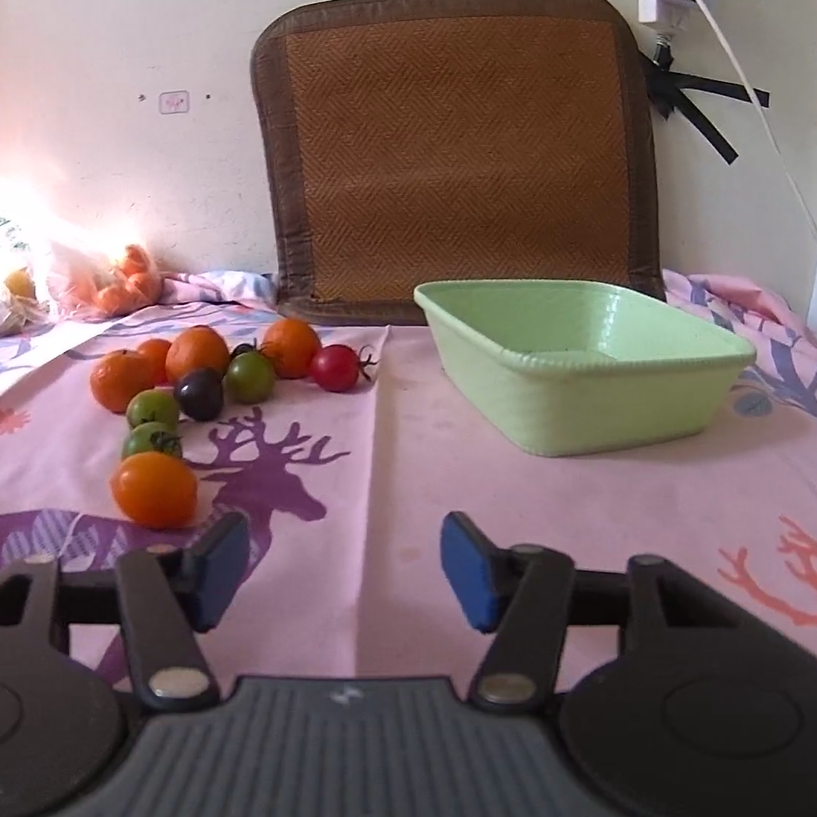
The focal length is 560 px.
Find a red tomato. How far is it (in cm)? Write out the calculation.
Location: (335, 366)
Endpoints: (313, 356), (360, 379)
Apparent size = sqrt((360 - 313)**2 + (379 - 356)**2) = 52 px
Physical size ~ 3.0 cm
Depth = focal length * physical size / apparent size = 560 * 3.0 / 52 = 32.3 cm
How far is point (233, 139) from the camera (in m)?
0.52
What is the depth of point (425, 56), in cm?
44.3
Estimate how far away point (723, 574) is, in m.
0.17
